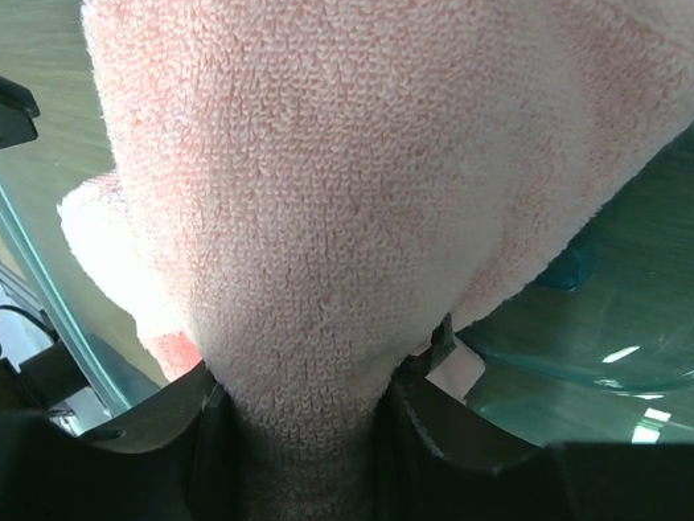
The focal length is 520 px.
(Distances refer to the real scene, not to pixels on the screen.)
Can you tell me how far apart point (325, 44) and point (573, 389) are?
0.14 meters

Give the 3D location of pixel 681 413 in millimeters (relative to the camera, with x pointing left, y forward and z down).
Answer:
(-92, 145, 42)

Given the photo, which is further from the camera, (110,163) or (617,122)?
(110,163)

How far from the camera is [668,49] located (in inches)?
3.53

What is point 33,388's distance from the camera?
21.06 inches

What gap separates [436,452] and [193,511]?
36 mm

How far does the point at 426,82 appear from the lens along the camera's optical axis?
0.238ft

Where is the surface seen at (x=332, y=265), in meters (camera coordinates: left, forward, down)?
(0.002, 0.081, 0.001)

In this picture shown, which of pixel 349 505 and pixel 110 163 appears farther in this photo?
pixel 110 163

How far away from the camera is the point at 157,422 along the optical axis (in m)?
0.08

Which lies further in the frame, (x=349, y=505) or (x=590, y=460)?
(x=349, y=505)

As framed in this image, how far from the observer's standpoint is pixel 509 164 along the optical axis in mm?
87

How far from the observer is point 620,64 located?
3.49 inches

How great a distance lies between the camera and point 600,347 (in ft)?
0.50

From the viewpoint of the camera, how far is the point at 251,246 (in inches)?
3.18

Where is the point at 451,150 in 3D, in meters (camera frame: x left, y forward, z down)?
(-0.015, 0.078, -0.016)

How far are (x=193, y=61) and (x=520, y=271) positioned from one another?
75 millimetres

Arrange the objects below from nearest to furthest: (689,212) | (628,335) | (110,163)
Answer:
(689,212), (628,335), (110,163)

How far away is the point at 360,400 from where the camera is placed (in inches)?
3.77

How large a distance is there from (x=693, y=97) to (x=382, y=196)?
62 mm

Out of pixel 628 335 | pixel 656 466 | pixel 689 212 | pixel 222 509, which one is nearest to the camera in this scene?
pixel 656 466

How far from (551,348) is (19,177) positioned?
482mm

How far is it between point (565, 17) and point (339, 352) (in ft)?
0.21
